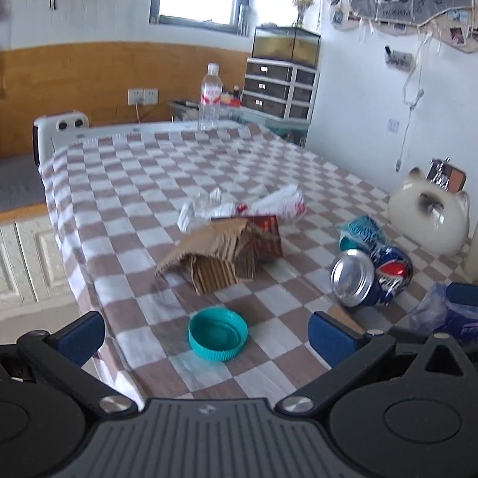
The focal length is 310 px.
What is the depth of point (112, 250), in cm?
35.7
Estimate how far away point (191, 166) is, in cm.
63.9
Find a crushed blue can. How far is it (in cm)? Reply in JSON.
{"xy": [370, 276], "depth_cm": 27.9}
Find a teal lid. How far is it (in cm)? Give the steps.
Position in the image: (217, 334)
Endpoints: (187, 334), (248, 334)
Size in pixels = 248 − 187 = 61 px
Actual size ≈ 5.2 cm
Depth = focal length × actual size / size in pixels = 310 × 5.2 / 61 = 26.4 cm
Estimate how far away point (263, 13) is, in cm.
146.9
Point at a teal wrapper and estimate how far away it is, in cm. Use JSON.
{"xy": [362, 230], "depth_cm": 37.0}
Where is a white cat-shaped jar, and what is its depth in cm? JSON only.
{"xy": [430, 218], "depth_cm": 42.6}
